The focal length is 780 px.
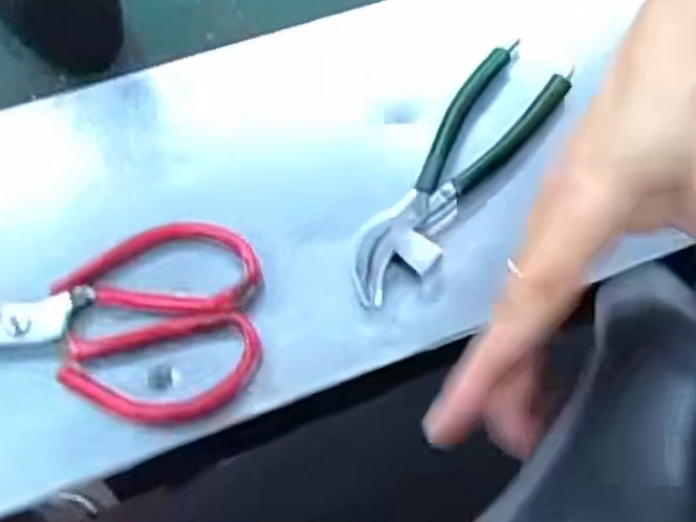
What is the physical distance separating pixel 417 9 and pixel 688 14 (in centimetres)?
27.7

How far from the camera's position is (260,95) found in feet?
1.630

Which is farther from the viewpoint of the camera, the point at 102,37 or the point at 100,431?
the point at 102,37

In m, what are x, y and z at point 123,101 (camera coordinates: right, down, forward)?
(-0.138, -0.102, 0.503)

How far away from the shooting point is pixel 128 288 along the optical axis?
451mm

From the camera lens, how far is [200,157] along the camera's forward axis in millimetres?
483

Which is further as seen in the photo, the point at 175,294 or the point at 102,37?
the point at 102,37

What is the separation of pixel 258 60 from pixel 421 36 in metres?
0.107

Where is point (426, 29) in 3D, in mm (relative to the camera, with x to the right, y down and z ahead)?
(51, -153, 501)

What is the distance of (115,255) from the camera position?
0.458m

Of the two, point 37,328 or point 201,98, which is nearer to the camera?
point 37,328

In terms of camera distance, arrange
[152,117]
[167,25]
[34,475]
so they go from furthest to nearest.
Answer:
1. [167,25]
2. [152,117]
3. [34,475]

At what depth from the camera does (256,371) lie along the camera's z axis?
430mm

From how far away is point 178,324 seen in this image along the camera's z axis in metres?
0.442

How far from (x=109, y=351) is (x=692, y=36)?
13.06 inches

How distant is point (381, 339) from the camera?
433 millimetres

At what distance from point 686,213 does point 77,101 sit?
0.389m

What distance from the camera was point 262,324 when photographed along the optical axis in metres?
0.438

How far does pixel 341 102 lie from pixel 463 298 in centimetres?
15.0

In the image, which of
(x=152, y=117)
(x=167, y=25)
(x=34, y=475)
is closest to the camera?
(x=34, y=475)

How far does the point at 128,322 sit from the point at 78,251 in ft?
0.170

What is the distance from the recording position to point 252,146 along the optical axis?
48.3 cm

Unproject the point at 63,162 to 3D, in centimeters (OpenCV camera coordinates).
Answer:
(-16.5, -6.1, 48.6)
